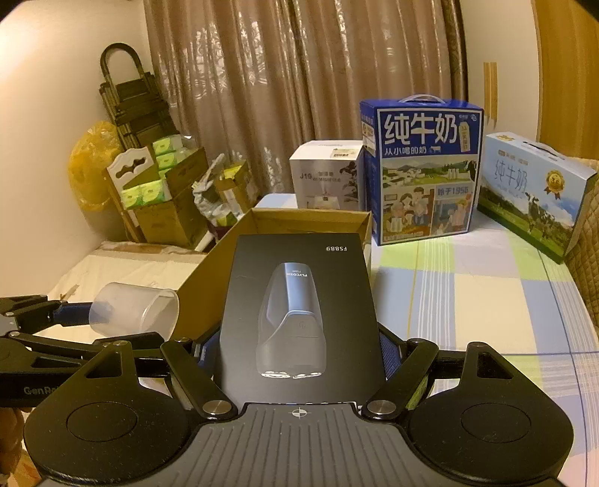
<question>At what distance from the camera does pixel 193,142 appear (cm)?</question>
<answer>Somewhere near 132.7cm.</answer>
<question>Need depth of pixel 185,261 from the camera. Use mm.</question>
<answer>I'd say 1108mm.</answer>
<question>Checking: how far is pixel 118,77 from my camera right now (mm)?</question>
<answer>Approximately 1259mm.</answer>
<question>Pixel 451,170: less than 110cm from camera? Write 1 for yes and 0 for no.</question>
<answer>1</answer>
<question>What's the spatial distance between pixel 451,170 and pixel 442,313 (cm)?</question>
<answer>The distance is about 26.8cm.</answer>
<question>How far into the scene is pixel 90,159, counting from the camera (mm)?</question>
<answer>Roughly 1084mm from the viewpoint.</answer>
